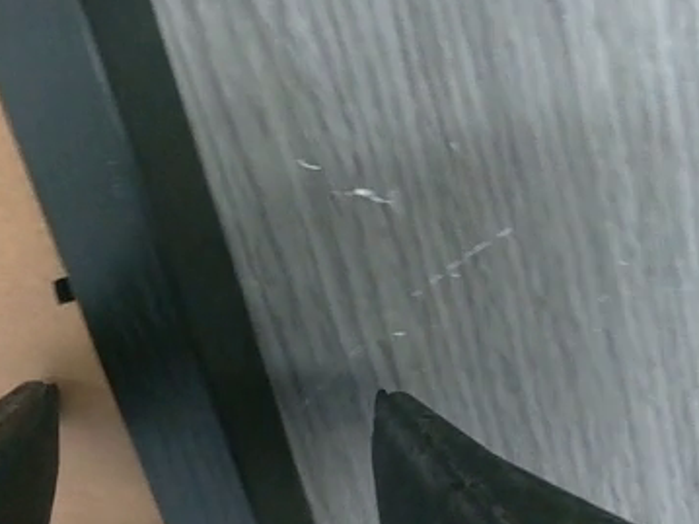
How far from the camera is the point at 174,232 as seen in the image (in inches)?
5.10

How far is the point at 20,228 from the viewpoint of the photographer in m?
0.133

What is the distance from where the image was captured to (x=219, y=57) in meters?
0.137

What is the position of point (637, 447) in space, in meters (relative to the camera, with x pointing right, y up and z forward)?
(0.050, -0.033, 0.155)

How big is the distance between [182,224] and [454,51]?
0.162ft

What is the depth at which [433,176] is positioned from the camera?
14.0cm

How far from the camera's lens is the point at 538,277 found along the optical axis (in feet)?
0.476

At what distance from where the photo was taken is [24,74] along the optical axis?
118 mm

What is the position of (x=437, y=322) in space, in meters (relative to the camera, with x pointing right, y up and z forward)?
(0.015, -0.011, 0.150)

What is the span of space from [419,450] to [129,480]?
0.210 feet

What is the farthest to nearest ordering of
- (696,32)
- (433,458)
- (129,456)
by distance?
(129,456)
(696,32)
(433,458)

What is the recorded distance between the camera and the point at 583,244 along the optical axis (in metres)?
0.142

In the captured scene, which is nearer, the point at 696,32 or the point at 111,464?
the point at 696,32

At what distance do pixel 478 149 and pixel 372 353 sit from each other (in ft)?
0.136

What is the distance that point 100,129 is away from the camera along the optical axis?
119mm

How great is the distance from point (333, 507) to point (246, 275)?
0.053 m

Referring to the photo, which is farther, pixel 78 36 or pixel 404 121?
pixel 404 121

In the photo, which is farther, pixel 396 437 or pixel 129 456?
pixel 129 456

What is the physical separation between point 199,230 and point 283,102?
0.025 m

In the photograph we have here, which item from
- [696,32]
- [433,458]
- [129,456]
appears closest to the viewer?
[433,458]

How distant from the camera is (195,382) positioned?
0.436ft

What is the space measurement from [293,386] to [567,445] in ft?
0.166

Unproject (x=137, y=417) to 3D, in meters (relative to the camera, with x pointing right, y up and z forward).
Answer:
(-0.036, -0.026, 0.137)
